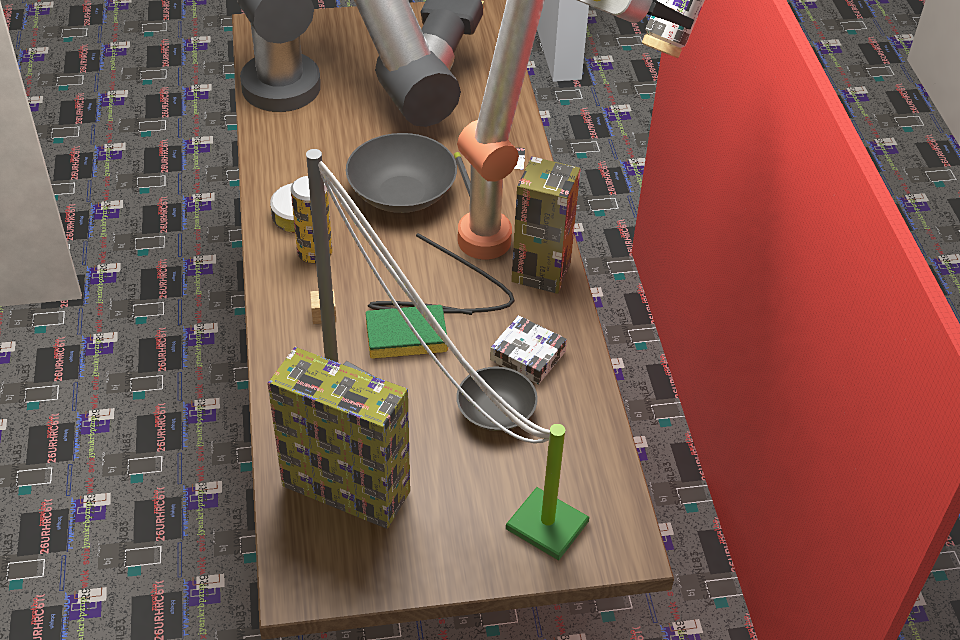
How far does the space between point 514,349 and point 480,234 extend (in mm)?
226

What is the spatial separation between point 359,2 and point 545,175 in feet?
1.56

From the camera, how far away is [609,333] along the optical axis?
2.90 meters

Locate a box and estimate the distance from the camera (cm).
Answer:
(544, 224), 188.6 cm

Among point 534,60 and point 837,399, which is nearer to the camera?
point 837,399

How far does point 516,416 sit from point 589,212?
1.64 m

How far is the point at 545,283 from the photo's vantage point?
6.458 ft

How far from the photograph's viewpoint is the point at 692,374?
2660 mm

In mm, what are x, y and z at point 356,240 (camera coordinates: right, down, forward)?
(-143, -92, 1556)

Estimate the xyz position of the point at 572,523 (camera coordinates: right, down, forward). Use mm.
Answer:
(116, 256, 1683)

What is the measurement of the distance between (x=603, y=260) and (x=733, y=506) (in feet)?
2.54

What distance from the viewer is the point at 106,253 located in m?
3.03

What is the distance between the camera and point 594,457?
177.3 cm

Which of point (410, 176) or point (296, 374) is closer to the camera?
point (296, 374)

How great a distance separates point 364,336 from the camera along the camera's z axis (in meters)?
1.91

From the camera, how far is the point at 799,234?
6.587 feet

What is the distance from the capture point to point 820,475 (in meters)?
2.02
